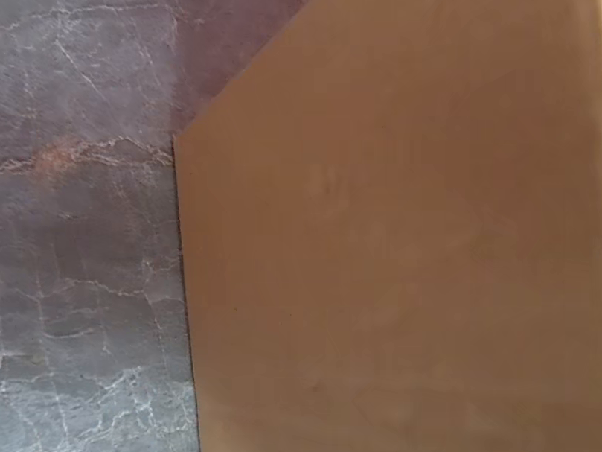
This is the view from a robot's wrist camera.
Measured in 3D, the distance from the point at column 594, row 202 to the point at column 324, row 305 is 67 millimeters.
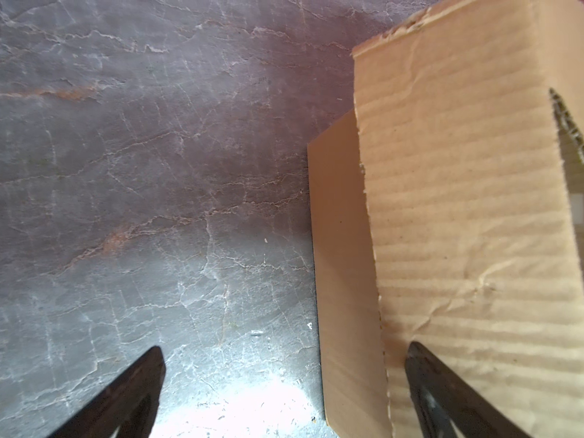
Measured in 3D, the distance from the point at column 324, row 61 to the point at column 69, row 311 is 292 millimeters.
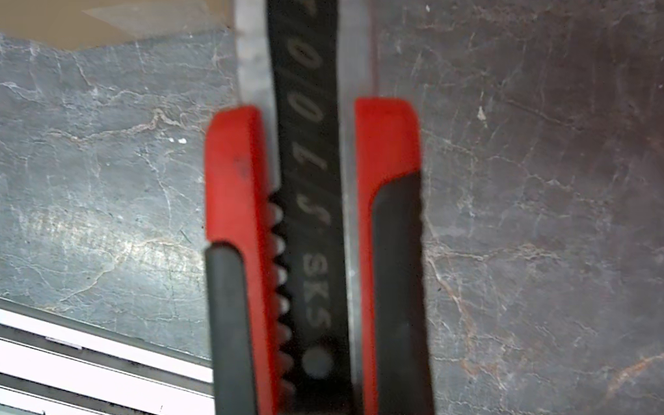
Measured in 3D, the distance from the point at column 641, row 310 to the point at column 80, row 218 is 349 millimeters.
